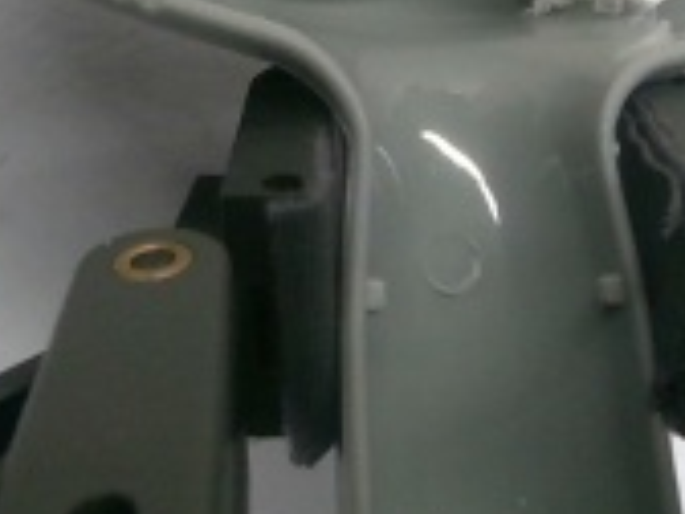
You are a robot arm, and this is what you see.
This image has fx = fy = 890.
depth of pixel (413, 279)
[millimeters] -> That's 85mm.
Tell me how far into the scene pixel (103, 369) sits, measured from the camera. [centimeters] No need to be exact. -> Depth: 6cm.
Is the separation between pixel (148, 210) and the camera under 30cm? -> yes
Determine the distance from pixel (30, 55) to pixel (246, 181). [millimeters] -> About 81mm.
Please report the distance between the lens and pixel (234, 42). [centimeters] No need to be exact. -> Depth: 9cm.
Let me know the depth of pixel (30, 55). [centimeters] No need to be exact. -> Maybe 14cm.
